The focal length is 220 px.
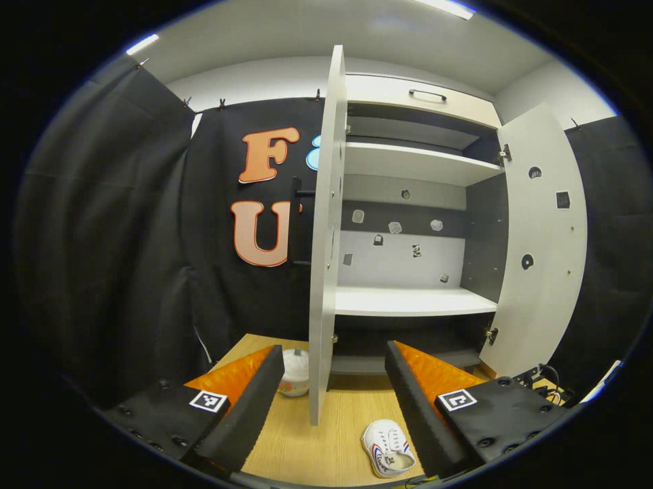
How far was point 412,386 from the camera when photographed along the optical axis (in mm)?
84

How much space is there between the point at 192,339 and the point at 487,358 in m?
1.22

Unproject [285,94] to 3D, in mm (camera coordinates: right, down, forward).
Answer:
(-242, -961, 934)

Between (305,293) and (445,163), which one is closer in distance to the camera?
(445,163)

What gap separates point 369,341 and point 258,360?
62.8 centimetres

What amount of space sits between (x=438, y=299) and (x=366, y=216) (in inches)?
15.26

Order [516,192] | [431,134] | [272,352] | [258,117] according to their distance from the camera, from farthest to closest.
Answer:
1. [258,117]
2. [431,134]
3. [516,192]
4. [272,352]

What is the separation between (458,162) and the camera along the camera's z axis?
0.48m

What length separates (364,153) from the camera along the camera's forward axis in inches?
20.92

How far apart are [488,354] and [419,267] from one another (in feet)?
1.40

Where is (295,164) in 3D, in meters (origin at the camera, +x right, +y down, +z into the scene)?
(-0.136, -0.396, 0.877)

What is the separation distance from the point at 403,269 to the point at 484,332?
0.38 m

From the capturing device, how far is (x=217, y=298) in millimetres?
893

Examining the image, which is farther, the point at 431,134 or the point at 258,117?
the point at 258,117

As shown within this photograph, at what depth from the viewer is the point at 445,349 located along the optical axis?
1.790 feet

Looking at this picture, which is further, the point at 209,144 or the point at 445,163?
the point at 209,144

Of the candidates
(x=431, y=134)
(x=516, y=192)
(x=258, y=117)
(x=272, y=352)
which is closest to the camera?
(x=272, y=352)

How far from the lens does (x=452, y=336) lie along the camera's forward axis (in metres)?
0.63

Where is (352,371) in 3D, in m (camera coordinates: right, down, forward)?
(0.064, 0.377, 0.477)

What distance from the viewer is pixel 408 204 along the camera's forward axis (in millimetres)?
714

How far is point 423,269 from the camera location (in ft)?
2.38

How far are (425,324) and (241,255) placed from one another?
831 mm

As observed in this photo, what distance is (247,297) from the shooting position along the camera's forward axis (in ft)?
2.99
